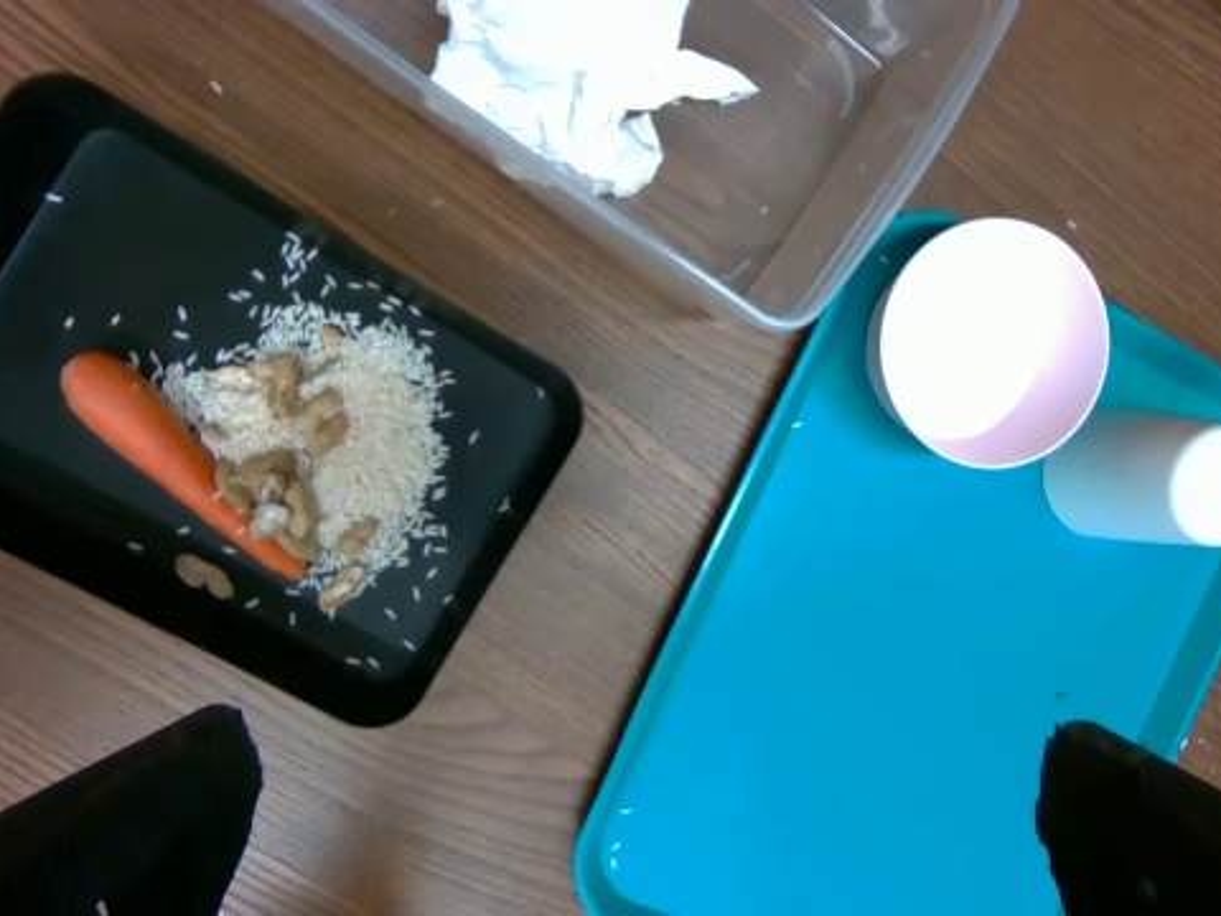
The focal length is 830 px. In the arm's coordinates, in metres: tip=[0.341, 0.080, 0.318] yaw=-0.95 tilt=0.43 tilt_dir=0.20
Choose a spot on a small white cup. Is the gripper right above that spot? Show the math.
Small white cup: pixel (1161, 479)
Going straight down, the gripper lands at: (531, 487)
Gap right in the image ≈ 0.291 m
Gap up in the image ≈ 0.011 m
Image right, in the arm's axes = (cos(yaw), sin(yaw)) = (cos(-0.95), sin(-0.95)) = (0.582, -0.813)
Image up, in the arm's axes = (-sin(yaw), cos(yaw)) = (0.813, 0.582)
Move = gap right × image right + gap up × image up = 0.291 × (0.582, -0.813) + 0.011 × (0.813, 0.582) = (0.178, -0.230) m
Target = tip + move = (0.341, 0.080) + (0.178, -0.230) = (0.519, -0.150) m
Length of the move = √(0.178² + (-0.230)²) = 0.291 m
Lined up (within 0.02 m)? 0.291 ≥ 0.02, so no
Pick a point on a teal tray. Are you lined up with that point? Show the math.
Teal tray: pixel (911, 624)
Going straight down, the gripper lands at: (531, 487)
Gap right in the image ≈ 0.208 m
Gap up in the image ≈ -0.076 m
Image right, in the arm's axes = (cos(yaw), sin(yaw)) = (cos(-0.95), sin(-0.95)) = (0.582, -0.813)
Image up, in the arm's axes = (-sin(yaw), cos(yaw)) = (0.813, 0.582)
Move = gap right × image right + gap up × image up = 0.208 × (0.582, -0.813) + (-0.076) × (0.813, 0.582) = (0.059, -0.213) m
Target = tip + move = (0.341, 0.080) + (0.059, -0.213) = (0.400, -0.133) m
Length of the move = √(0.059² + (-0.213)²) = 0.221 m
Lined up (within 0.02 m)? 0.221 ≥ 0.02, so no
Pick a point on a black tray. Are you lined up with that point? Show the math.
Black tray: pixel (92, 227)
Going straight down, the gripper lands at: (531, 487)
Gap right in the image ≈ -0.197 m
Gap up in the image ≈ 0.119 m
Image right, in the arm's axes = (cos(yaw), sin(yaw)) = (cos(-0.95), sin(-0.95)) = (0.582, -0.813)
Image up, in the arm's axes = (-sin(yaw), cos(yaw)) = (0.813, 0.582)
Move = gap right × image right + gap up × image up = -0.197 × (0.582, -0.813) + 0.119 × (0.813, 0.582) = (-0.018, 0.229) m
Target = tip + move = (0.341, 0.080) + (-0.018, 0.229) = (0.323, 0.309) m
Length of the move = √((-0.018)² + 0.229²) = 0.230 m
Lined up (within 0.02 m)? 0.230 ≥ 0.02, so no
